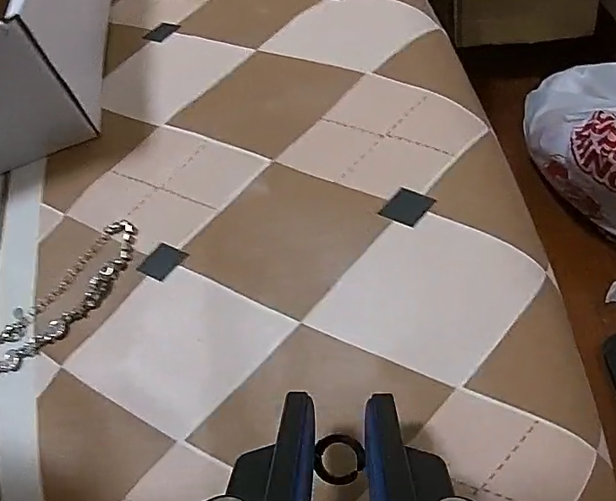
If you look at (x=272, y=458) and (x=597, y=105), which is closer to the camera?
(x=272, y=458)

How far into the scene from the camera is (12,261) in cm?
18.4

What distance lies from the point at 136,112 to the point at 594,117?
508mm

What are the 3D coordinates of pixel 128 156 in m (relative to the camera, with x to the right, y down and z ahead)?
(-0.071, -0.037, 0.195)

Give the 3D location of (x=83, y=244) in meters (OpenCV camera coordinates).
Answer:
(-0.083, -0.003, 0.181)

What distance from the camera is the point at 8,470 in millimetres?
149

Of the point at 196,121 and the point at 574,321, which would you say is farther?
the point at 574,321

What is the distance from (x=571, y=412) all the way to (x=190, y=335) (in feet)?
0.390

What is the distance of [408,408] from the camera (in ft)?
0.464

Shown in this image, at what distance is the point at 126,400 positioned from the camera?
15.4 centimetres

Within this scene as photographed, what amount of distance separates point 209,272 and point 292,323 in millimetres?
33

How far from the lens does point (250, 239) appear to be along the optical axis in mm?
172

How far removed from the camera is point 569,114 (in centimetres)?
55.4

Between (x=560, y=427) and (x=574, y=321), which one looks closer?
(x=560, y=427)

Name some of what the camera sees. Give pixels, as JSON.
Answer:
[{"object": "small dark ring", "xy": [340, 459]}]

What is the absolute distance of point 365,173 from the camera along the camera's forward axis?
0.577 ft

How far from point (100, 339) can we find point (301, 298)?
0.070 m

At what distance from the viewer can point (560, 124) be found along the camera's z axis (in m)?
0.561
